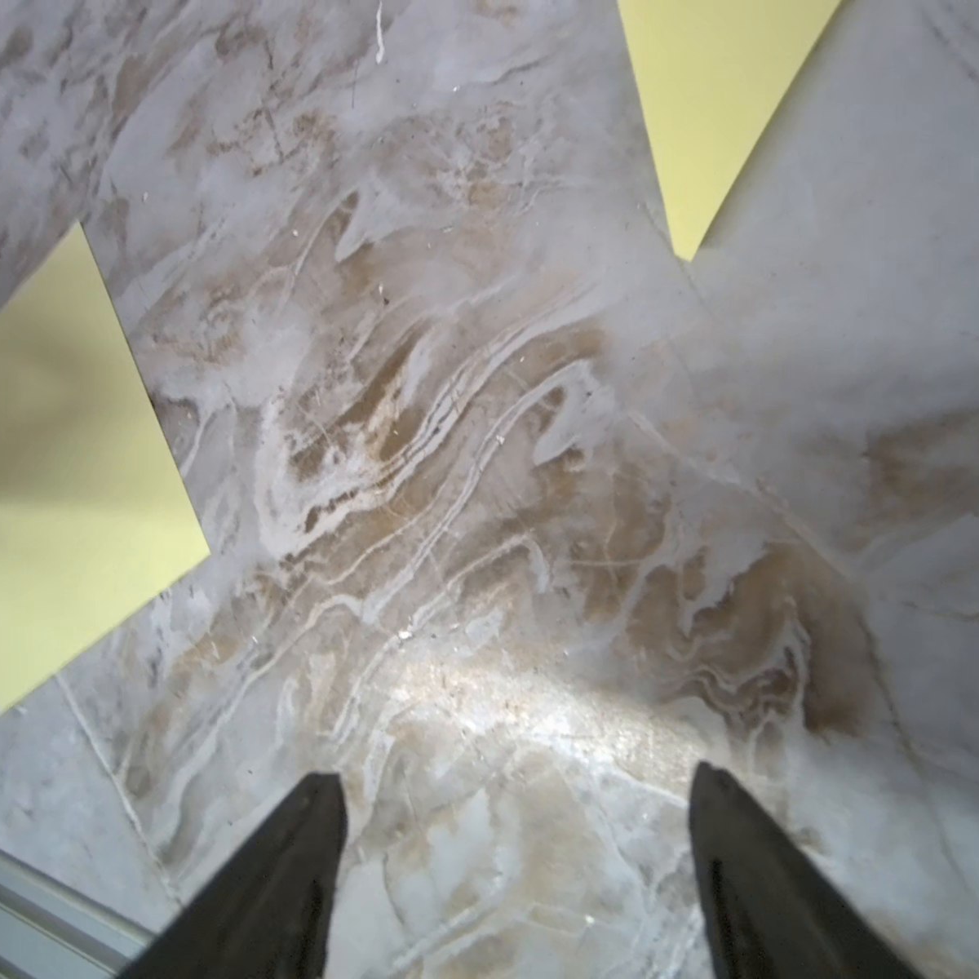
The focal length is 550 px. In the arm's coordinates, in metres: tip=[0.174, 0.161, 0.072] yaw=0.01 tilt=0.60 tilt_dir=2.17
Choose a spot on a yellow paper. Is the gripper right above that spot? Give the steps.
Yellow paper: at (59, 498)
Going straight down, the gripper lands at: (601, 688)
Gap right in the image ≈ -0.230 m
Gap up in the image ≈ 0.048 m
Image right, in the arm's axes = (cos(yaw), sin(yaw)) = (cos(0.01), sin(0.01)) = (1.000, 0.010)
Image up, in the arm's axes = (-sin(yaw), cos(yaw)) = (-0.010, 1.000)
Move = gap right × image right + gap up × image up = -0.230 × (1.000, 0.010) + 0.048 × (-0.010, 1.000) = (-0.230, 0.046) m
Target = tip + move = (0.174, 0.161) + (-0.230, 0.046) = (-0.056, 0.207) m
Distance to move = √((-0.230)² + 0.046²) = 0.235 m
Lined up (within 0.02 m)? 0.235 ≥ 0.02, so no
